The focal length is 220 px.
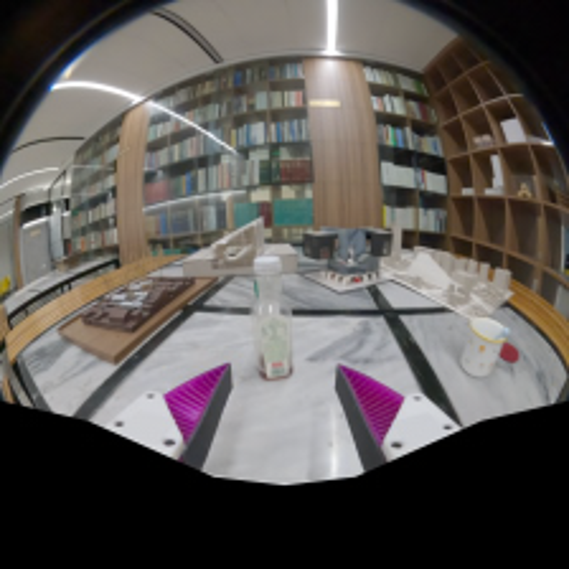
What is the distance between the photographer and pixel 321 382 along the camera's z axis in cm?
35.2

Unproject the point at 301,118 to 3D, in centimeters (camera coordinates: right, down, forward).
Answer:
(20.1, -206.6, 219.2)

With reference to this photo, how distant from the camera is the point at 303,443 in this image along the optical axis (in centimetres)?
23.3

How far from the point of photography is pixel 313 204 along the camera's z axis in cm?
228.1

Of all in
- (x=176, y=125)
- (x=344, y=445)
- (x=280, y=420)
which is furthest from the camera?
(x=176, y=125)

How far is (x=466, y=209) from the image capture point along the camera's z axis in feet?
6.49

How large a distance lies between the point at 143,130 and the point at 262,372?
361.2 cm

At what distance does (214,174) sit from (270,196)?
74.8 cm

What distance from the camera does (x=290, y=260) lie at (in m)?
1.01

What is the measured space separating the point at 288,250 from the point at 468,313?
2.765 feet

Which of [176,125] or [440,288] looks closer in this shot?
[440,288]

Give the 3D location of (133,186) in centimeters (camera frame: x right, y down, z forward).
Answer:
(-219.7, -140.9, 241.7)

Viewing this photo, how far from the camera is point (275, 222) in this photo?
7.892 ft

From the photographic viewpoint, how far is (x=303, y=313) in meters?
0.62

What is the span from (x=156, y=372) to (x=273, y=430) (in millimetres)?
267

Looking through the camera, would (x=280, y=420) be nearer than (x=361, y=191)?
Yes

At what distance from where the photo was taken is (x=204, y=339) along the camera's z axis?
498 mm

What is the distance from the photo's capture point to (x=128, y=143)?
218.2 centimetres

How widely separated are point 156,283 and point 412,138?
2.88 meters

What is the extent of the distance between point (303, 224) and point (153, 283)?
185.8 centimetres

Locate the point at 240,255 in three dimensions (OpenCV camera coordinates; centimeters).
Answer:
(-20.8, -13.3, 101.3)

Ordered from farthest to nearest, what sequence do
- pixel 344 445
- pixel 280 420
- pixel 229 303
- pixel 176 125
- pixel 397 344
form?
1. pixel 176 125
2. pixel 229 303
3. pixel 397 344
4. pixel 280 420
5. pixel 344 445
